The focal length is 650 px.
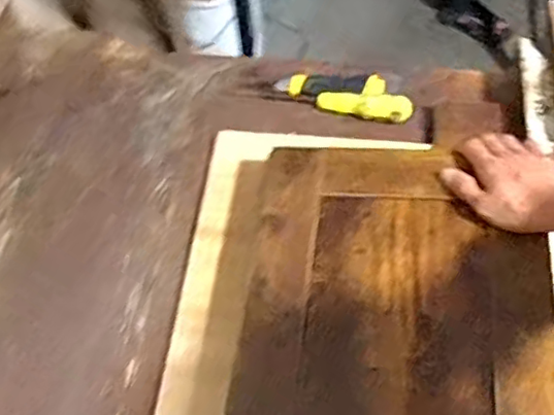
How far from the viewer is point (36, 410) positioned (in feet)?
2.20

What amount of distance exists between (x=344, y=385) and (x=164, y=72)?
1.819ft

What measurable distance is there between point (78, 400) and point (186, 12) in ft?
4.63

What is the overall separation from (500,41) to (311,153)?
5.808ft

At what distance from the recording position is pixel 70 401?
0.67 meters

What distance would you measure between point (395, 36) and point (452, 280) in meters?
1.91

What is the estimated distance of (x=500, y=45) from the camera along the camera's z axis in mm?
2252

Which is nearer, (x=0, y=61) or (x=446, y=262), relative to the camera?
(x=446, y=262)

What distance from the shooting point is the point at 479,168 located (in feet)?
2.15

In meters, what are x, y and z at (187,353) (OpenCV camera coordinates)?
(-0.091, 0.152, 0.672)

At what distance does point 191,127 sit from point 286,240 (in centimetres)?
27.0

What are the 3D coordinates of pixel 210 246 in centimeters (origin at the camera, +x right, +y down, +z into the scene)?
(-7.4, 4.5, 74.8)

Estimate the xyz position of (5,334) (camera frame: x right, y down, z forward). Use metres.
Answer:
(-0.288, 0.137, 0.715)

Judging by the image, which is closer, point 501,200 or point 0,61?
point 501,200

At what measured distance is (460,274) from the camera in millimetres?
625

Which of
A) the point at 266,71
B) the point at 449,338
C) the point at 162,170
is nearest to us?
the point at 449,338

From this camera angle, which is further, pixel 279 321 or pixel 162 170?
pixel 162 170

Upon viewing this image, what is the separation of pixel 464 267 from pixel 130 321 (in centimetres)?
36.1

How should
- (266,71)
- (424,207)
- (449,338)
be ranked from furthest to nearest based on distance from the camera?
1. (266,71)
2. (424,207)
3. (449,338)

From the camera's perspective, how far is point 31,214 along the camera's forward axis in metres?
0.81

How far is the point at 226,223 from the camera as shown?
0.76 meters

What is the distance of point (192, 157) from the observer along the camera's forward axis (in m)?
0.84

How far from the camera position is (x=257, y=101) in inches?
34.78
